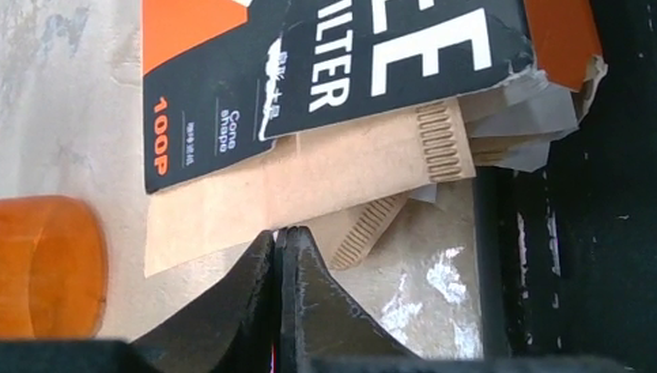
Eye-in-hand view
[request] Which is closer to where the photo was taken from, the spot at (279, 29) or the spot at (86, 274)? Tell me briefly.
[reply] That's the spot at (279, 29).
[request] For the spot at (133, 153) and the spot at (324, 119), how much farther from the camera is the first in centimeters? Roughly is fine. Tell me briefly.
[reply] About 16 centimetres.
[request] Tell me how far into the scene the spot at (99, 202) sits, measured from the camera. Answer in centimeters. Roughly is fine. Tell me briefly.
[reply] Its depth is about 30 centimetres.
[request] Between the spot at (324, 119) and the spot at (652, 252), how far is it in centimeters? Roughly is fine. Tell me briefly.
[reply] Somewhere around 8 centimetres.
[request] Estimate depth: the spot at (216, 53). Answer in centimeters. Roughly is fine. Tell me briefly.
[reply] It's 17 centimetres away.
[request] In this picture, how far from the camera is the spot at (652, 252) in centimeters? Roughly is fine. Tell me briefly.
[reply] That's 14 centimetres.
